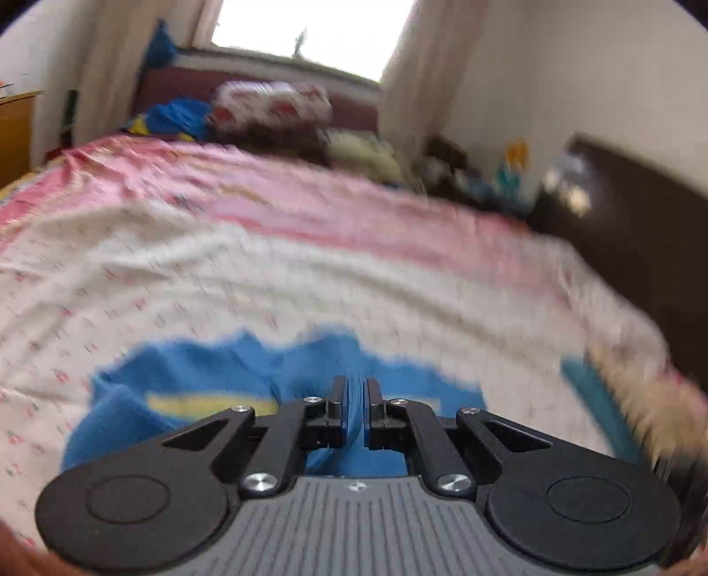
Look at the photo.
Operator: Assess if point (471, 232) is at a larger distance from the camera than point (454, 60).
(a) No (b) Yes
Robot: a
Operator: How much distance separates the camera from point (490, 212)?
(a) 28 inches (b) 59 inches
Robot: b
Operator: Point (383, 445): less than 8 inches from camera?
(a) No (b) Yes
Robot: b
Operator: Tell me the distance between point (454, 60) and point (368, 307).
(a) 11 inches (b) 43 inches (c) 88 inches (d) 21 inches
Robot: c
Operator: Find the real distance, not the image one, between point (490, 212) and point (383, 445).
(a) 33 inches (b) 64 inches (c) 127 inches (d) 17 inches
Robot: b
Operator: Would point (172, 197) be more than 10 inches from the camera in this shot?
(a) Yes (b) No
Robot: a
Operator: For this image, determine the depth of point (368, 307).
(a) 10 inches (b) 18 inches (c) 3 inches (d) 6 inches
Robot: b
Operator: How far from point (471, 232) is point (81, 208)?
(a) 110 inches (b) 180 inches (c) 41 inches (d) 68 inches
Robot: c
